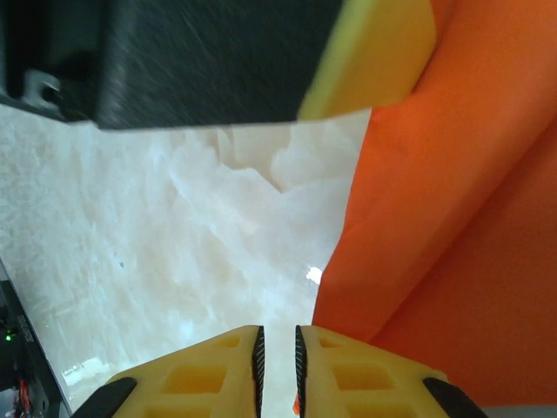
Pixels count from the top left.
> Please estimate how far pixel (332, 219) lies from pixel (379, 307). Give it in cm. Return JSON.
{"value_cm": 2.9}
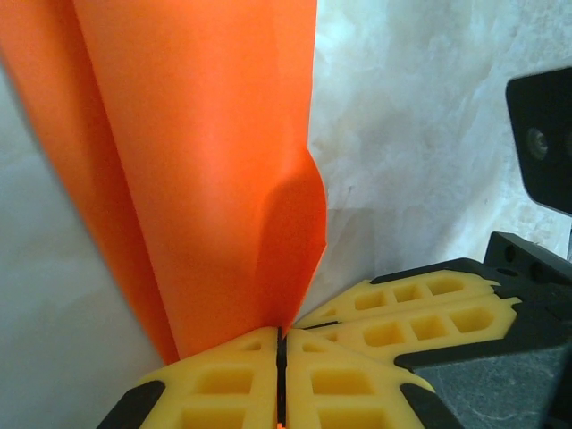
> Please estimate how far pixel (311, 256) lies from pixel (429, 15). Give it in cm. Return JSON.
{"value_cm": 10.8}
